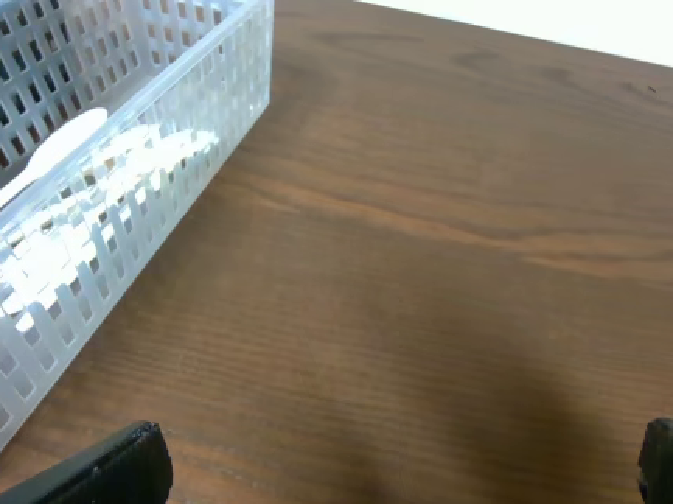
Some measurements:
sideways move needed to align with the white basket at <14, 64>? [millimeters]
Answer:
226 millimeters left.
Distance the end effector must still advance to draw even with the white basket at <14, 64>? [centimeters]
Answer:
24.7 centimeters.
